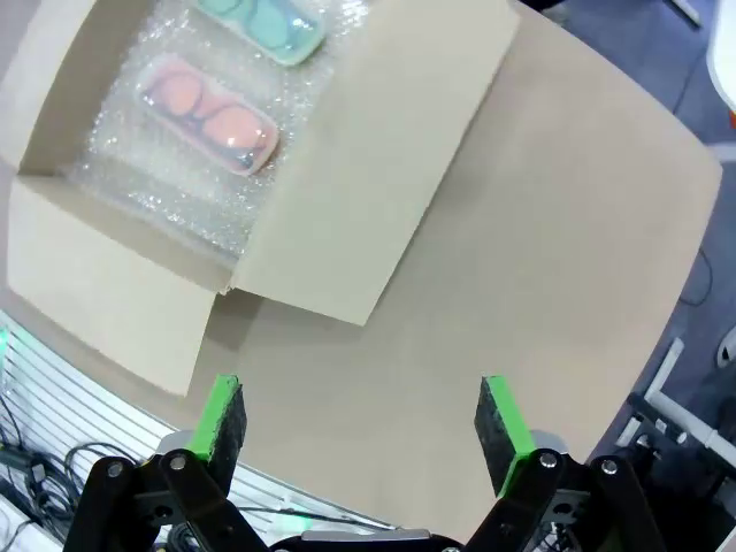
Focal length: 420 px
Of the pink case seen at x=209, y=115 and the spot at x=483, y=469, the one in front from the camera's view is the pink case seen at x=209, y=115.
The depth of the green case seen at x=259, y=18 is 330 millimetres.
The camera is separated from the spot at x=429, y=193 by 348 millimetres.
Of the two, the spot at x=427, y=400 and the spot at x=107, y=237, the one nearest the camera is the spot at x=107, y=237.
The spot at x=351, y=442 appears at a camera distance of 434 millimetres.
